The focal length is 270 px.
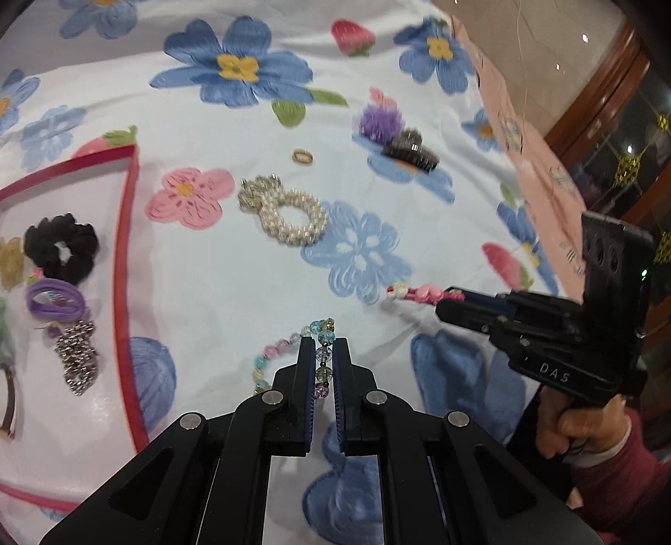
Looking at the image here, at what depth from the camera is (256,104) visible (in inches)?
11.80

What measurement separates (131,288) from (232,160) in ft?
0.522

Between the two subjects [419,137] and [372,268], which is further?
[419,137]

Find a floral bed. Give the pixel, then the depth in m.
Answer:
[230, 271], 0.185 m

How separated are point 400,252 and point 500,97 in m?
1.153

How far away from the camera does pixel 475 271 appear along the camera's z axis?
0.295 m

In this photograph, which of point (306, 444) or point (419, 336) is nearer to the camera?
point (306, 444)

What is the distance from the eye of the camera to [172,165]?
0.212 meters

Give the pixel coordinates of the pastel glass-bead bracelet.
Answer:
(291,353)

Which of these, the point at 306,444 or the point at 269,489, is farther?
the point at 269,489

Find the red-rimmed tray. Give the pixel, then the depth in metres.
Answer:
(121, 271), 0.138 metres

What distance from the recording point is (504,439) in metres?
0.182

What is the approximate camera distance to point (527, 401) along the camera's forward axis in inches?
8.56

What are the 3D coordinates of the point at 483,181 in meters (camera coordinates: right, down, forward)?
(0.325, -0.199, 0.497)

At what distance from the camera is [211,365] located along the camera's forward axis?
14.5 centimetres

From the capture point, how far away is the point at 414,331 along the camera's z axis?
0.669 ft

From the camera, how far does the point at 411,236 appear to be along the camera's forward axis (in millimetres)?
283

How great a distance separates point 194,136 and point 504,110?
1.234 metres

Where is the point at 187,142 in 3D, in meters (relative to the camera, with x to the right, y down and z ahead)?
(-0.156, -0.141, 0.229)

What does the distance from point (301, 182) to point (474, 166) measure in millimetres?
477
